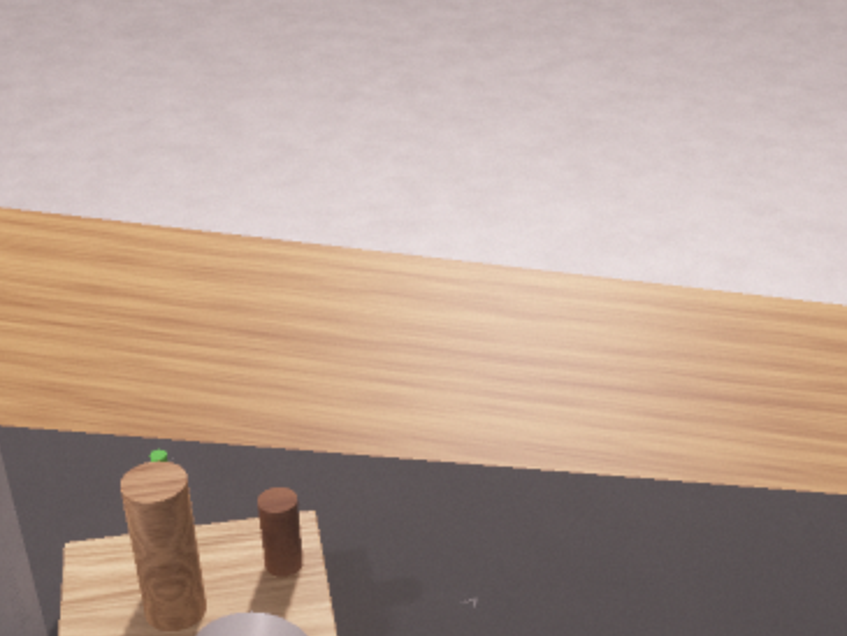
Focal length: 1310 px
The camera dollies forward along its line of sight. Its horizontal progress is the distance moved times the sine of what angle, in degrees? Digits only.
58
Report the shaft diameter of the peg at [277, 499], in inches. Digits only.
0.4
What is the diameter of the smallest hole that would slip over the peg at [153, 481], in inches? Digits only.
0.6
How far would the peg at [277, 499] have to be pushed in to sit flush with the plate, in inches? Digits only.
0.9
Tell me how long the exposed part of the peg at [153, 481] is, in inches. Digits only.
1.7
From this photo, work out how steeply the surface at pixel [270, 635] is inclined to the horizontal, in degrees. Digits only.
22
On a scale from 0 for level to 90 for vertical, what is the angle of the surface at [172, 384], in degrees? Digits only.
0
